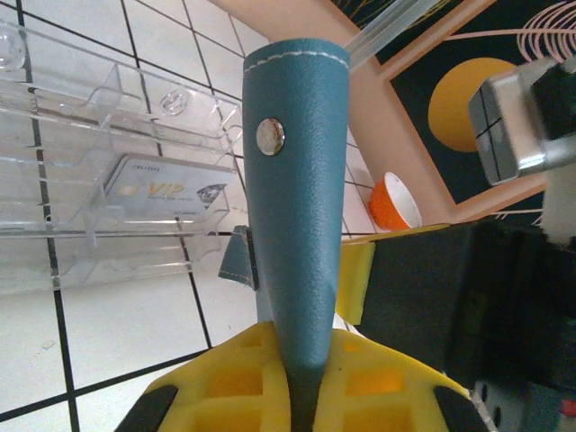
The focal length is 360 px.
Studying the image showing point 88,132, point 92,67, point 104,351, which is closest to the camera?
point 104,351

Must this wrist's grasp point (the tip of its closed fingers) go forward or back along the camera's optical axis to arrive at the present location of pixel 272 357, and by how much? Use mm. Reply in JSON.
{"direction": "back", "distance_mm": 20}

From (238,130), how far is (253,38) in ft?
0.868

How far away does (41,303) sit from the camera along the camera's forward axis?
207mm

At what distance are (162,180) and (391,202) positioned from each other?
42.7cm

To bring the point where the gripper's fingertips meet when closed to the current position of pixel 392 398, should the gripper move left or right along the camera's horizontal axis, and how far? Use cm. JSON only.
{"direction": "right", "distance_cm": 1.7}

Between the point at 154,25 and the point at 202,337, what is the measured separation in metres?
0.358

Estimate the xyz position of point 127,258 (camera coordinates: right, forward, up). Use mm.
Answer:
(-116, 259, -30)

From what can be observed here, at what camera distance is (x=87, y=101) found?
0.971ft

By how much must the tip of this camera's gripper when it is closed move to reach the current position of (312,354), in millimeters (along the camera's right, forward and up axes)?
(4, -26, 8)

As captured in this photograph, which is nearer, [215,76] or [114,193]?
[114,193]

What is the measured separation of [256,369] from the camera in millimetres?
71

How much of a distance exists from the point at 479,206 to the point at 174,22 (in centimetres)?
58.4

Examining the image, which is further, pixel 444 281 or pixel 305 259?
pixel 444 281

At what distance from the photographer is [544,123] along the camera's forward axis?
12.3cm

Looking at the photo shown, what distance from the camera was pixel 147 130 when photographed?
0.331 m

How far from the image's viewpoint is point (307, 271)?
6.4cm

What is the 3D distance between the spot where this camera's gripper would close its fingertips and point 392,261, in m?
0.057

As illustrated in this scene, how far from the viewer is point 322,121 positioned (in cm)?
6.1

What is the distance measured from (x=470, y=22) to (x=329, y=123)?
79.9 cm

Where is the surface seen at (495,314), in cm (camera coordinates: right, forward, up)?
(7.2, 12.1, -3.3)

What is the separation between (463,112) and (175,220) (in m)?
0.611

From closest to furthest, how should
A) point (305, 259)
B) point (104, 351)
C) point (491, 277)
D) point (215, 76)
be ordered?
point (305, 259), point (491, 277), point (104, 351), point (215, 76)

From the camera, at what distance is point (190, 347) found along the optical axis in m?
0.264

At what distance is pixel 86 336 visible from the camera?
0.711ft

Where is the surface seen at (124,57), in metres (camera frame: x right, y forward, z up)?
(-0.161, 0.352, 0.161)

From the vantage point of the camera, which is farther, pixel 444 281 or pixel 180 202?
pixel 180 202
